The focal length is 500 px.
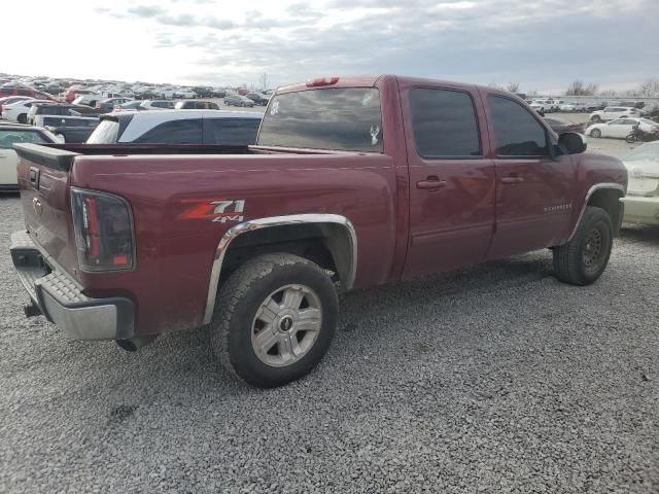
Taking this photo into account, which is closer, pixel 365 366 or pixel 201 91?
pixel 365 366

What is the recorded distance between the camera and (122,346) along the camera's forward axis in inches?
111

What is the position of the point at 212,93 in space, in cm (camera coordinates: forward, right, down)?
(7938, -1838, -2421)

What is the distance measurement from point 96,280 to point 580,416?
2.69m

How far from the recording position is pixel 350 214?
314 centimetres

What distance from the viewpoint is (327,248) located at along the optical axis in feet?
11.2

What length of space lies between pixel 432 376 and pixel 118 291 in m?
1.98

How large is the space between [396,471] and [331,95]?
272 cm

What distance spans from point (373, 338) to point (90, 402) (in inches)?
77.1

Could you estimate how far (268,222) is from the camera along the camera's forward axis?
2.79 m

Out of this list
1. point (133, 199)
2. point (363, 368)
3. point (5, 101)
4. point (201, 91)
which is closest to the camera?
point (133, 199)

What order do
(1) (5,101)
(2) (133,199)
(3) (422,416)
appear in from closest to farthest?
(2) (133,199)
(3) (422,416)
(1) (5,101)

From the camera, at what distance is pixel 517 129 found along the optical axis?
4359 mm

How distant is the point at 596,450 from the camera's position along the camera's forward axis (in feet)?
8.41

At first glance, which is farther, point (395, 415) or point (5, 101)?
point (5, 101)

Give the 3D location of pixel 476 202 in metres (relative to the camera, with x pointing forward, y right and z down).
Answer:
(3.91, 1.14, -0.35)

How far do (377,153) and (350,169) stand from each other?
0.38 metres

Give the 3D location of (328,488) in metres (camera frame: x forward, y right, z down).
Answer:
(2.28, 0.00, 1.09)

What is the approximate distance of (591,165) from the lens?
4965mm

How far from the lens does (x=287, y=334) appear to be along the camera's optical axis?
3.06m

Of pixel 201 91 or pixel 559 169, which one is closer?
pixel 559 169

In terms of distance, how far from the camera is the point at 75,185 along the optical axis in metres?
2.36

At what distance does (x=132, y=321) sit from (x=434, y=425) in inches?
66.1
